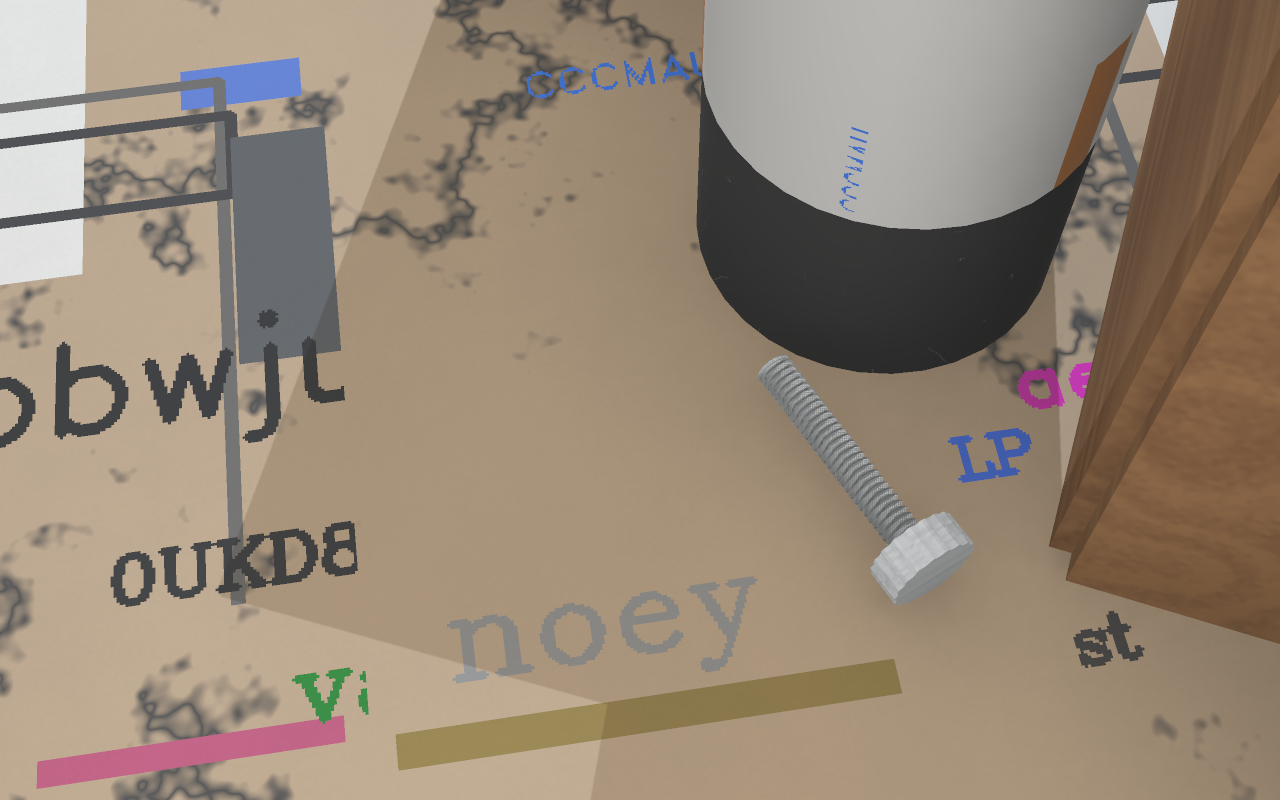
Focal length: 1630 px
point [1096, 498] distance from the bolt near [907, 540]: 3 centimeters
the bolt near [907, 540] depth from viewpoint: 23 centimeters
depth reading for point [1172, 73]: 27 centimeters
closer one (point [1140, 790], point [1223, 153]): Point [1223, 153]
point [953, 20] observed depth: 19 centimeters
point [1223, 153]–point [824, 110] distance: 5 centimeters
